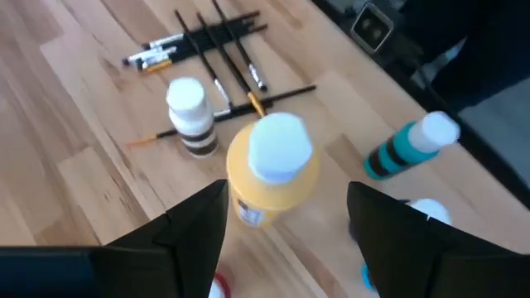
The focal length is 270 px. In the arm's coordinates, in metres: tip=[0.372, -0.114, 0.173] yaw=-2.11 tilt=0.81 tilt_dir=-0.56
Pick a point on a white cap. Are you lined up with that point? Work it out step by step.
White cap: pixel (280, 146)
Where the gripper would land if it went straight down: (286, 213)
Gap right in the image ≈ -0.004 m
Gap up in the image ≈ 0.021 m
Image right, in the arm's axes = (cos(yaw), sin(yaw)) = (cos(-2.11), sin(-2.11)) = (-0.513, -0.858)
Image up, in the arm's axes = (-sin(yaw), cos(yaw)) = (0.858, -0.513)
Move = gap right × image right + gap up × image up = -0.004 × (-0.513, -0.858) + 0.021 × (0.858, -0.513) = (0.020, -0.007) m
Target = tip + move = (0.372, -0.114) + (0.020, -0.007) = (0.392, -0.121) m
Distance to move = √(0.020² + (-0.007)²) = 0.021 m
Lined up (within 0.02 m)? 0.021 ≥ 0.02, so no
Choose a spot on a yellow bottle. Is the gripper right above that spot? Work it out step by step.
Yellow bottle: pixel (273, 161)
Where the gripper would land if it went straight down: (286, 213)
Gap right in the image ≈ -0.007 m
Gap up in the image ≈ 0.014 m
Image right, in the arm's axes = (cos(yaw), sin(yaw)) = (cos(-2.11), sin(-2.11)) = (-0.513, -0.858)
Image up, in the arm's axes = (-sin(yaw), cos(yaw)) = (0.858, -0.513)
Move = gap right × image right + gap up × image up = -0.007 × (-0.513, -0.858) + 0.014 × (0.858, -0.513) = (0.016, -0.001) m
Target = tip + move = (0.372, -0.114) + (0.016, -0.001) = (0.388, -0.115) m
Distance to move = √(0.016² + (-0.001)²) = 0.016 m
Lined up (within 0.02 m)? 0.016 < 0.02, so yes
